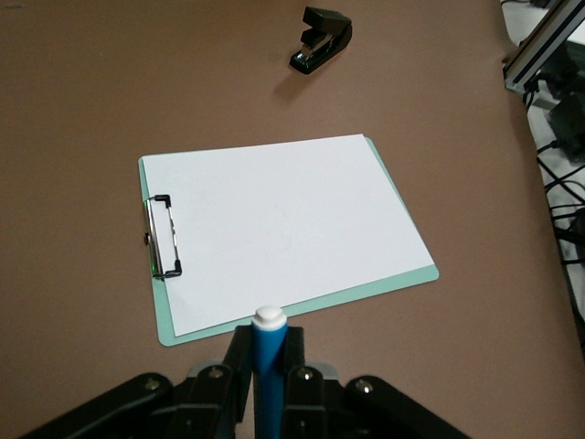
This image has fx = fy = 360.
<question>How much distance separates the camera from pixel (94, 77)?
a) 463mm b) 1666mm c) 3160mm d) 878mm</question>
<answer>a</answer>
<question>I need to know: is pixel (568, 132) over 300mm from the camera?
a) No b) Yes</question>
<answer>b</answer>
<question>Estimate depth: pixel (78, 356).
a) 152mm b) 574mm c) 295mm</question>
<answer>c</answer>
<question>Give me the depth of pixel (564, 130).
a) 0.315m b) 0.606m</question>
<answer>b</answer>
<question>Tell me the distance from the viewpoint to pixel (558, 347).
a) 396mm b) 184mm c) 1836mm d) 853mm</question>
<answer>a</answer>
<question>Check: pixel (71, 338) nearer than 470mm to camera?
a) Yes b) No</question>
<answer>a</answer>
